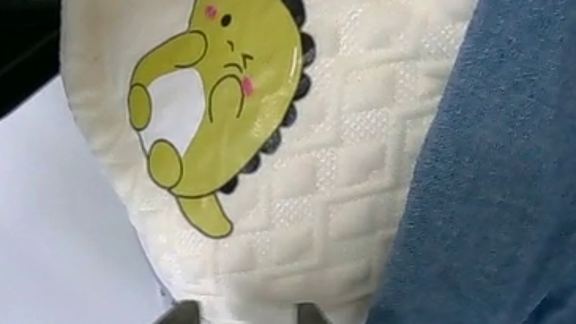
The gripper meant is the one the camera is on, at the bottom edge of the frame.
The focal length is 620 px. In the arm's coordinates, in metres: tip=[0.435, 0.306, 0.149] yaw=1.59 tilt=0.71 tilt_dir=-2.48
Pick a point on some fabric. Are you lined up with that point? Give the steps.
Fabric: at (575, 272)
Going straight down, the gripper lands at: (251, 308)
Offset right in the picture ≈ 0.069 m
Offset up in the picture ≈ 0.003 m
Picture right, in the arm's axes = (cos(yaw), sin(yaw)) = (cos(1.59), sin(1.59)) = (-0.019, 1.000)
Picture up, in the arm's axes = (-sin(yaw), cos(yaw)) = (-1.000, -0.019)
Move = offset right * picture right + offset up * picture up = 0.069 * (-0.019, 1.000) + 0.003 * (-1.000, -0.019) = (-0.004, 0.069) m
Goal = tip + move = (0.435, 0.306) + (-0.004, 0.069) = (0.431, 0.375) m
Distance to move = sqrt((-0.004)^2 + 0.069^2) = 0.069 m
Lined up (within 0.02 m)? 0.069 >= 0.02, so no
